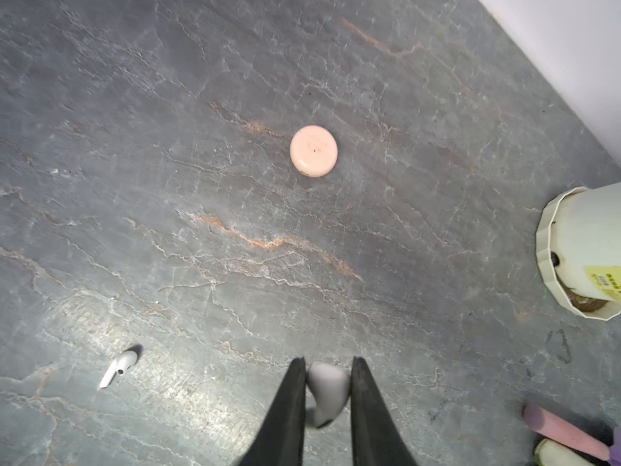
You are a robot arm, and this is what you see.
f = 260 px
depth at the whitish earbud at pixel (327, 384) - 97 mm
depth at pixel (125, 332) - 233 mm
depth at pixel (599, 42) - 319 mm
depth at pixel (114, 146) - 244 mm
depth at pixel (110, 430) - 224 mm
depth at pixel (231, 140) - 266 mm
